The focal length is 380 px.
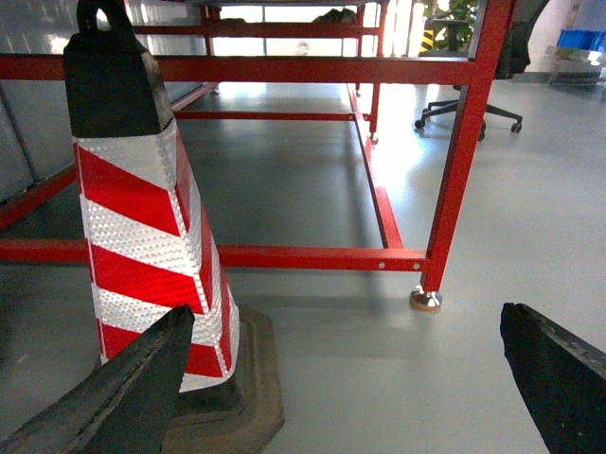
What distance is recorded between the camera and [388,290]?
96.4 centimetres

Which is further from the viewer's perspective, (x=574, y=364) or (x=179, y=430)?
(x=179, y=430)

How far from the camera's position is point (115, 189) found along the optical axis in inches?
18.14

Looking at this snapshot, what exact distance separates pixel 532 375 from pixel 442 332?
815 mm

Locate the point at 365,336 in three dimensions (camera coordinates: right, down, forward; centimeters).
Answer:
(12.3, 22.4, 83.7)

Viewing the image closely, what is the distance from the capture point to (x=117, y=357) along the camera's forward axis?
7.8cm

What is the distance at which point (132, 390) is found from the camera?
0.235 feet

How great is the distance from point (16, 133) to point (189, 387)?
1134mm

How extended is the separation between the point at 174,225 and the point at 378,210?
66.0 cm

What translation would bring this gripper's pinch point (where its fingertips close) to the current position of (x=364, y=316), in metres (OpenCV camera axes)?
(0.117, 0.169, 0.787)

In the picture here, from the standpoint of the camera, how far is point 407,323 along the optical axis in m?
0.869

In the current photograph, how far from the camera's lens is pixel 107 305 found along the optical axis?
1.718ft

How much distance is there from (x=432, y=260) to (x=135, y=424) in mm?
820

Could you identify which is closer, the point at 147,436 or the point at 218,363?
the point at 147,436

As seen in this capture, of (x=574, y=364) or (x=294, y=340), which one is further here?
(x=294, y=340)

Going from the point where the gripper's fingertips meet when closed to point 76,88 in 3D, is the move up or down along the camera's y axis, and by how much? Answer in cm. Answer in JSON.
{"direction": "up", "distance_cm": 18.4}

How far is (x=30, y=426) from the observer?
0.204 feet

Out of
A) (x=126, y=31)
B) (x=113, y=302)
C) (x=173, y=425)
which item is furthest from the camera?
(x=173, y=425)

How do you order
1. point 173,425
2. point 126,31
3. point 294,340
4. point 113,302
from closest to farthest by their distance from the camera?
point 126,31 → point 113,302 → point 173,425 → point 294,340

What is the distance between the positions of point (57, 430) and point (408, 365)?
78.3 centimetres

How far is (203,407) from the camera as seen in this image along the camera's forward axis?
2.055 ft

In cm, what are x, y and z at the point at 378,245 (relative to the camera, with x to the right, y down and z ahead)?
(20.1, 3.2, 112.3)

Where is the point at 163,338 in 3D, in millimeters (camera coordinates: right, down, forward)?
(-32, 23, 83)

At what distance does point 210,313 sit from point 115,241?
0.167m

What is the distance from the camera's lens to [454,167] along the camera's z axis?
718 mm

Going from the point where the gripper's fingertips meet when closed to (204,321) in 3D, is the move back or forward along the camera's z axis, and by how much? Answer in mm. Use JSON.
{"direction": "forward", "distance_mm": 459}

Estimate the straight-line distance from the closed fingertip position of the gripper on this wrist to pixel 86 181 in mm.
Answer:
457
